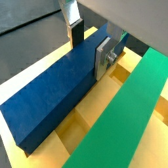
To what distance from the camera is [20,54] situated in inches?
10.68

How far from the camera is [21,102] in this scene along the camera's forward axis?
0.10 m

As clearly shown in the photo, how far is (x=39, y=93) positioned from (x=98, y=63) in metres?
0.07

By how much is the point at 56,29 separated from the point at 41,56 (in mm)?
111

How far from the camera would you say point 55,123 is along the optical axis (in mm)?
116

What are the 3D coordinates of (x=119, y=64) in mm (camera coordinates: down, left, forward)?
(-26, -68, 184)

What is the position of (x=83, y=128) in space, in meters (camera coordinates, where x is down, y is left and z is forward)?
(0.046, -0.002, 0.141)

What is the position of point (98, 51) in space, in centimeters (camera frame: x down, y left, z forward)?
(-2.5, -1.7, 10.6)

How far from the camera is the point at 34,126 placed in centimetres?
8.9

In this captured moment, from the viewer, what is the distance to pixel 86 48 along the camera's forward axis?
0.14 metres

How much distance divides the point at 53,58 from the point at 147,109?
0.15m

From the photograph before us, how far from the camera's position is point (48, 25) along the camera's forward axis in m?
0.36

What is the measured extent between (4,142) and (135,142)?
5.26 inches

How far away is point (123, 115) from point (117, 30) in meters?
0.06

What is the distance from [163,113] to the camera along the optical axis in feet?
0.52

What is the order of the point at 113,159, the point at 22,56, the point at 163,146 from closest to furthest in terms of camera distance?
the point at 113,159
the point at 163,146
the point at 22,56

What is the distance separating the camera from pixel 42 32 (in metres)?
0.33

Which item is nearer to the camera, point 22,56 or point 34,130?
point 34,130

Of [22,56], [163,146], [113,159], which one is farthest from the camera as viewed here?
[22,56]

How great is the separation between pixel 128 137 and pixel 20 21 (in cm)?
40.0

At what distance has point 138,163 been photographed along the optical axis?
106mm

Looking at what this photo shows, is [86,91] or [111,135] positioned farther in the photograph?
[86,91]

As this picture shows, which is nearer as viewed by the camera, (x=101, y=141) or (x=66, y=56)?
(x=101, y=141)
